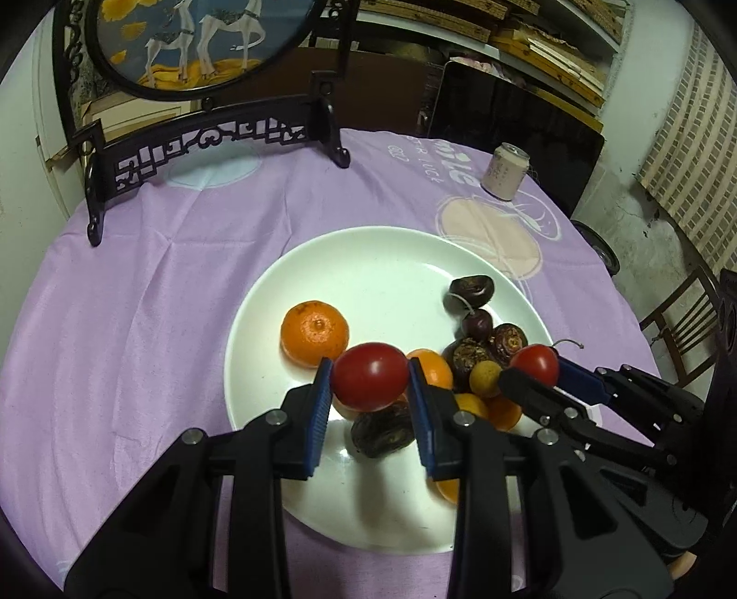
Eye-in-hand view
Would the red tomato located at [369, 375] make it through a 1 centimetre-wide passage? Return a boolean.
false
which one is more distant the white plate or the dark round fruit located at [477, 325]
the white plate
